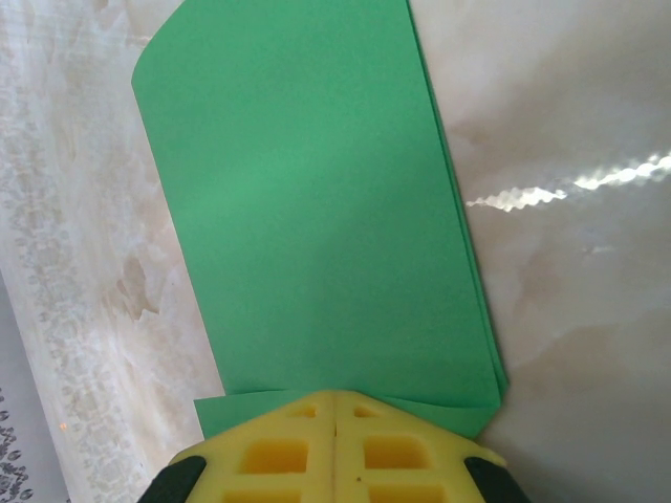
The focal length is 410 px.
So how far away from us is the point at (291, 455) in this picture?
Looks like 7.1 cm.
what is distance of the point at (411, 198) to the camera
Around 6.9 cm.
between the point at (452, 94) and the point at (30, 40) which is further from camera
The point at (30, 40) is further away.
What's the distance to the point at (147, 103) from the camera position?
I'd say 12.8 cm.
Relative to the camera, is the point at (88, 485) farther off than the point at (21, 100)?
Yes
